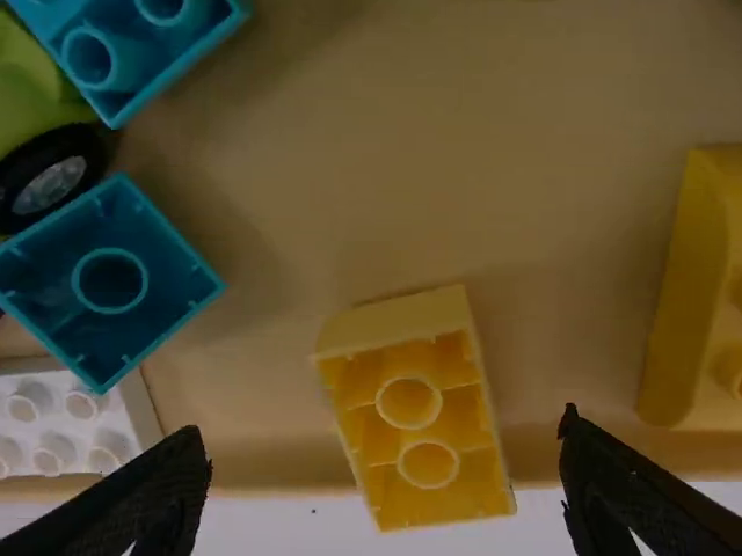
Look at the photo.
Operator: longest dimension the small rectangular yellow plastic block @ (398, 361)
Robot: 50 mm
